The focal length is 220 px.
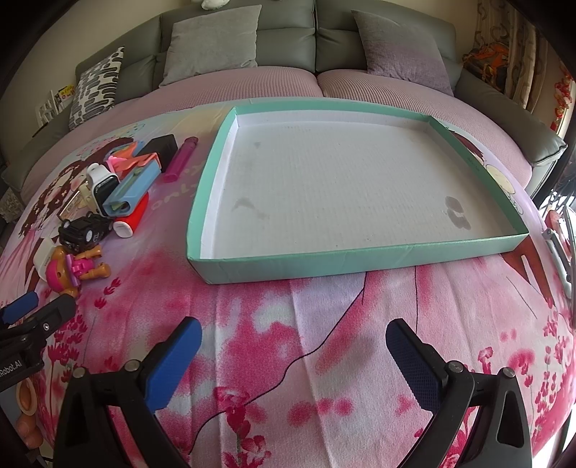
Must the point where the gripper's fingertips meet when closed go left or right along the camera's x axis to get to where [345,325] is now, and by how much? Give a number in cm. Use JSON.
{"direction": "right", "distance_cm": 2.9}

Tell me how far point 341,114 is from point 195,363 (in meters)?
0.310

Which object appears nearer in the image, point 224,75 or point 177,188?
point 177,188

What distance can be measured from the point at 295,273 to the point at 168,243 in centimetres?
10.5

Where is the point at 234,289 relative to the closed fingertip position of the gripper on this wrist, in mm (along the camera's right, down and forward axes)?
(-36, -15, 2)

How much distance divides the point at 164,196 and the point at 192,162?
0.186ft

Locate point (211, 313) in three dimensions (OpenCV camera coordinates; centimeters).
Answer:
(-4.7, 3.5, 12.2)

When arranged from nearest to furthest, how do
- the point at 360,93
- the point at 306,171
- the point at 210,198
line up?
the point at 210,198 → the point at 306,171 → the point at 360,93

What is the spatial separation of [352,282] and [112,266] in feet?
0.628

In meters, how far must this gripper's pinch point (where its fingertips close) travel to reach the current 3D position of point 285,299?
0.011

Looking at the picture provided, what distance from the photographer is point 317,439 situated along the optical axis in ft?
0.264

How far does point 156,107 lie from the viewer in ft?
1.351

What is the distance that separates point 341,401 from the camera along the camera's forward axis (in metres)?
0.093

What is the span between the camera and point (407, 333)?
8.6 centimetres

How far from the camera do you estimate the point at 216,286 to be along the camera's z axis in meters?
0.133

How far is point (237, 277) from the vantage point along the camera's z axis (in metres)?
0.126

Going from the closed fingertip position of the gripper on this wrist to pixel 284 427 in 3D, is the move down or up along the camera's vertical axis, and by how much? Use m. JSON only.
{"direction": "down", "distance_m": 0.049}

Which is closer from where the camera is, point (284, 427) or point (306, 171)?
point (284, 427)

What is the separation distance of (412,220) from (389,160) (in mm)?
87

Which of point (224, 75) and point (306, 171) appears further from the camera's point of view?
point (224, 75)

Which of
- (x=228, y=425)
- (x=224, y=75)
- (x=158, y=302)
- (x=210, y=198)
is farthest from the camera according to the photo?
(x=224, y=75)

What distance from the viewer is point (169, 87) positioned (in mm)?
526

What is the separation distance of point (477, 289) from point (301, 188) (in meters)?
0.167

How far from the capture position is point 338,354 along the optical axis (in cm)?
10.8

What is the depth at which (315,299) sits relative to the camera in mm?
128

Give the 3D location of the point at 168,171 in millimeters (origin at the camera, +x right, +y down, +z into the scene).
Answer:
(-134, -90, 202)

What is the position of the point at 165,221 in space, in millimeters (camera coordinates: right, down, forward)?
(-110, -29, 170)
